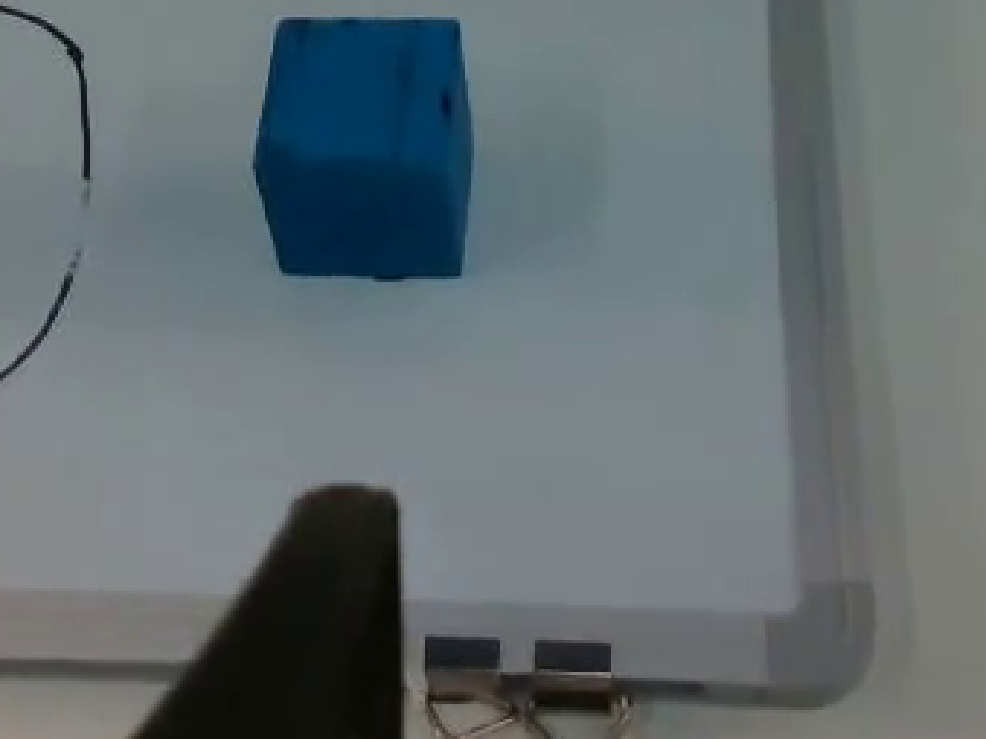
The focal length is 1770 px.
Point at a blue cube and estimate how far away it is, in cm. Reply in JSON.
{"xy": [365, 129], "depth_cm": 44.1}
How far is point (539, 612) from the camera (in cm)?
40.8
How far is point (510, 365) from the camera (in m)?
0.453
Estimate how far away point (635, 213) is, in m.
0.481
